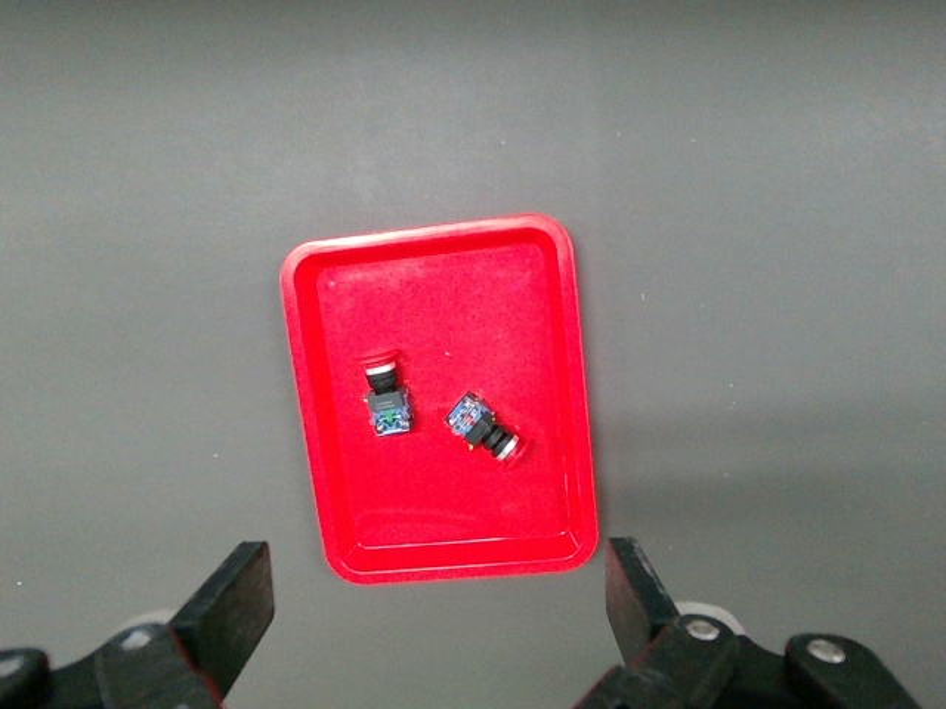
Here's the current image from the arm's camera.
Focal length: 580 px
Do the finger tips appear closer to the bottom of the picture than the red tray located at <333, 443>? yes
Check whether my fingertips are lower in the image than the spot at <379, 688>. no
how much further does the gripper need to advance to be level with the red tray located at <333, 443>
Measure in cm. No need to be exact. 39 cm
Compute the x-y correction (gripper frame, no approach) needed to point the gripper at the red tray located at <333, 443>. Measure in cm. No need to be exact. left 13 cm, down 5 cm
